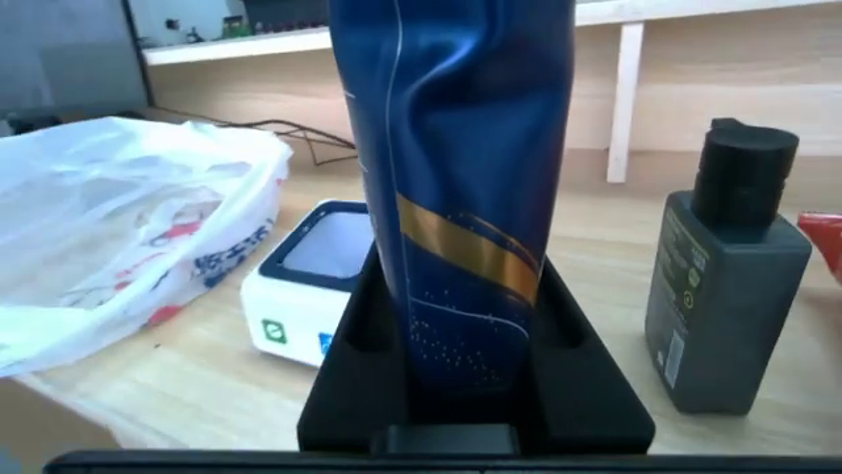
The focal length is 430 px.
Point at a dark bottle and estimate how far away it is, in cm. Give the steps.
Location: (724, 290)
Opposite edges: (657, 256), (800, 281)
Apparent size = √((800 - 657)² + (281 - 256)²) = 145 px
Physical size ≈ 6.2 cm
Depth = focal length · physical size / apparent size = 430 · 6.2 / 145 = 18.4 cm
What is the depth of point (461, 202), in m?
0.059
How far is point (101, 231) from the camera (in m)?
0.492
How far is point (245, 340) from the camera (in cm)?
31.5
